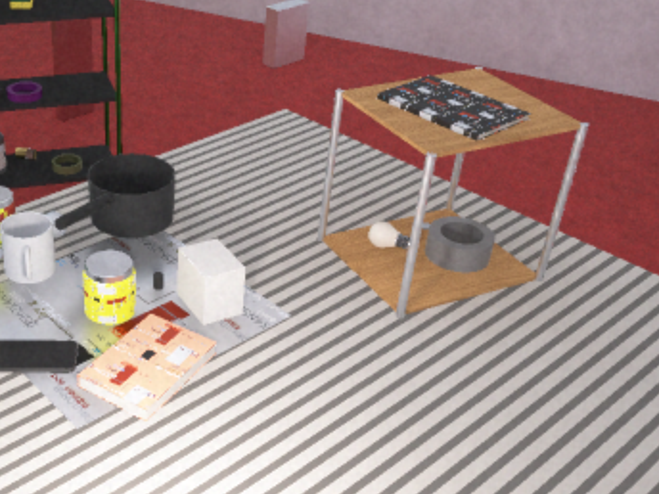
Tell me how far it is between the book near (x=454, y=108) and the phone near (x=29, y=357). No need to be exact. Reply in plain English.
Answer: The distance is about 0.8 metres.
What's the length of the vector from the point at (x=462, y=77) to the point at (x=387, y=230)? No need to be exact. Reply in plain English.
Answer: That's roughly 0.3 metres.
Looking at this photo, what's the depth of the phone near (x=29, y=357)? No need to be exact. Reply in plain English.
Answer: Maybe 1.3 metres.
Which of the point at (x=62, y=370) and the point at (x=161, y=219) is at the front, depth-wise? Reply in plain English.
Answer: The point at (x=62, y=370) is closer to the camera.
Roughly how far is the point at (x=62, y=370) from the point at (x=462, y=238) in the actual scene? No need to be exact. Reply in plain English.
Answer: Straight line: 0.8 metres.
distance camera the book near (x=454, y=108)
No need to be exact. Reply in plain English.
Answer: I'd estimate 1.5 metres.
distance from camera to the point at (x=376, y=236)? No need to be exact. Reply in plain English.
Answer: I'd estimate 1.7 metres.
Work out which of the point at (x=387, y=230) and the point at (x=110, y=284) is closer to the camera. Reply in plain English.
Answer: The closer one is the point at (x=110, y=284).
